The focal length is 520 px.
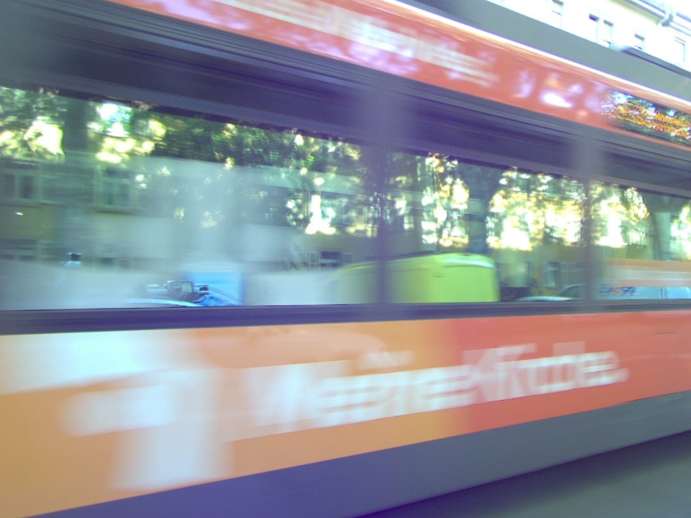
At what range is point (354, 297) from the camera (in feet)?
8.86

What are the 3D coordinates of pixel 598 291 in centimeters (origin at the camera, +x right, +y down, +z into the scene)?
(181, 22, 381)

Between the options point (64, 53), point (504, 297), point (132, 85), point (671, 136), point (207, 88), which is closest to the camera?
point (64, 53)

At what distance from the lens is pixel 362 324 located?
2705mm

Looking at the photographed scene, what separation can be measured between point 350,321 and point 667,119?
344 cm

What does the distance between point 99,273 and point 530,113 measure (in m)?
2.71

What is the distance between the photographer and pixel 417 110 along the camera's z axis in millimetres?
3007

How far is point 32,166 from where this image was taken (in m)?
1.93

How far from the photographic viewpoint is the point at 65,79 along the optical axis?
204cm

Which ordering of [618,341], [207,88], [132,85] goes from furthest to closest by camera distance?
[618,341] → [207,88] → [132,85]

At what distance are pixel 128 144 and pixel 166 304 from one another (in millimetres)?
635

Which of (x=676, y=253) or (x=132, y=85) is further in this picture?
(x=676, y=253)

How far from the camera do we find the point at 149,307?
2102mm

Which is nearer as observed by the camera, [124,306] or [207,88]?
[124,306]

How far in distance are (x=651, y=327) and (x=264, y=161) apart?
3.41 meters

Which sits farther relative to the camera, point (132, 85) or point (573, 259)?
point (573, 259)

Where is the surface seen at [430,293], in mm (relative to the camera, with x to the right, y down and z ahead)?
(474, 186, 2964)

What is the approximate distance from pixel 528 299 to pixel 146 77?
2510 mm

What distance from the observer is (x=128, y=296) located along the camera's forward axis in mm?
2108

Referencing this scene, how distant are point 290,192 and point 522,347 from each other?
182 centimetres

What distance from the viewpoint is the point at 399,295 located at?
2.86m

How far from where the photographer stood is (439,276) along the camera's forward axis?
328 cm

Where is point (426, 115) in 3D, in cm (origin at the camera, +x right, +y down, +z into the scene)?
(47, -82, 314)
